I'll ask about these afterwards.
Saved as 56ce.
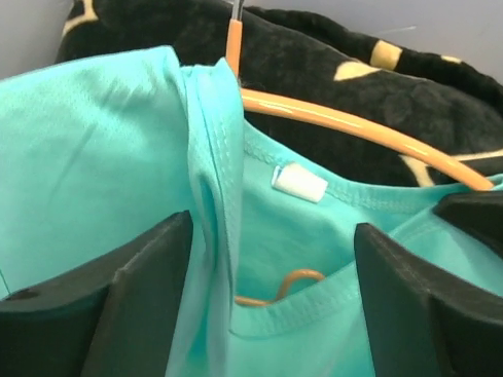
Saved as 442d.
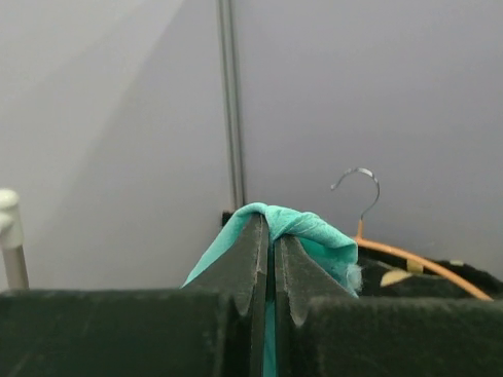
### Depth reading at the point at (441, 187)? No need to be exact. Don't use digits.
seventy-three centimetres

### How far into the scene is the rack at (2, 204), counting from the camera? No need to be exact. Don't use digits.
forty-three centimetres

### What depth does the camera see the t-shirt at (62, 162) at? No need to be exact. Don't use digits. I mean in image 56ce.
fourteen centimetres

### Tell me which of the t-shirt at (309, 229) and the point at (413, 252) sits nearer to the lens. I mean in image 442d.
the t-shirt at (309, 229)

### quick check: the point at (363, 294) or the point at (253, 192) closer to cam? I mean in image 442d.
the point at (363, 294)

